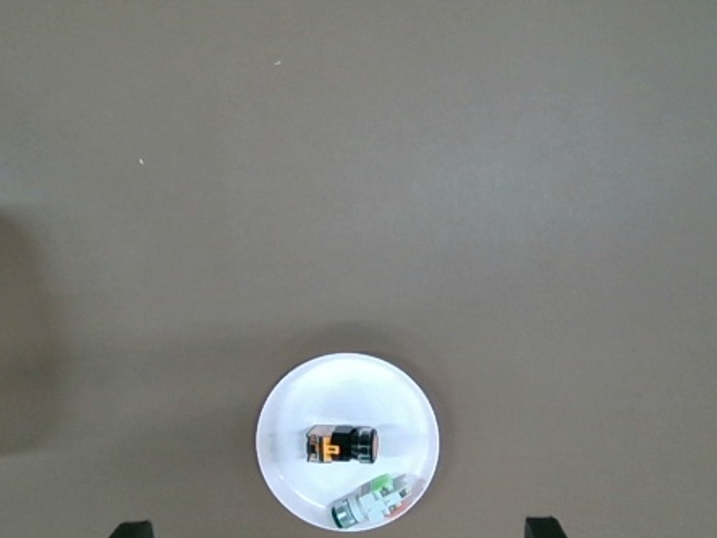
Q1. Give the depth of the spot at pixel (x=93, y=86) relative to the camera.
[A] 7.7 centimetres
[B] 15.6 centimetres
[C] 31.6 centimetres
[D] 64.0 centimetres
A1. D

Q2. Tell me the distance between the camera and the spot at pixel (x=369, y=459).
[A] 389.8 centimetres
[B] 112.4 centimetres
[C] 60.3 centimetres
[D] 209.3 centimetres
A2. C

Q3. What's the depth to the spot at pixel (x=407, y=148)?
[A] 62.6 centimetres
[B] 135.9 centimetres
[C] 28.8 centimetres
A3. A

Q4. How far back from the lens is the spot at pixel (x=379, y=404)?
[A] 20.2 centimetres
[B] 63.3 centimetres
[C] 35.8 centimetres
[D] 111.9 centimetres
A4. B

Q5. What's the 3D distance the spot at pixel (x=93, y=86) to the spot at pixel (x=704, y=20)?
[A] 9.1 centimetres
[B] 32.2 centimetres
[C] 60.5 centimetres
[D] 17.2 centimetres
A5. C

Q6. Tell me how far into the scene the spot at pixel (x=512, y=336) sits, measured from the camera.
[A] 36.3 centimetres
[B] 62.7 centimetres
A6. B

